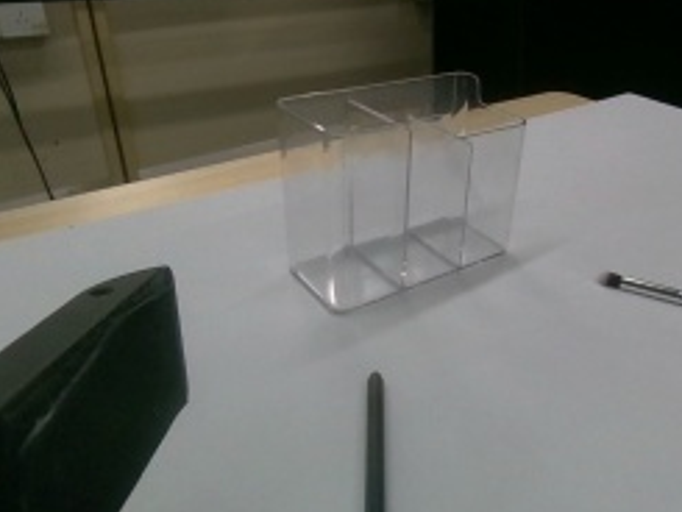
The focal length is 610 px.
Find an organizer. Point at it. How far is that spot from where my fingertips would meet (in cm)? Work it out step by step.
Where the fingertips would meet: pixel (461, 287), depth ~ 11.4 cm
Organizer: pixel (402, 154), depth ~ 29.3 cm
Forward = object depth - fingertip depth = 29.3 - 11.4 = 17.9 cm
Right of the fingertips ~ -1.3 cm
Down from the fingertips ~ -5.3 cm
Distance = sqrt(forward**2 + right**2 + down**2) = sqrt(17.9**2 + (-1.3)**2 + (-5.3)**2) = 18.7 cm
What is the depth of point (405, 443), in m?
0.246
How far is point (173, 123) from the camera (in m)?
1.523
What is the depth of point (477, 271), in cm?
36.3
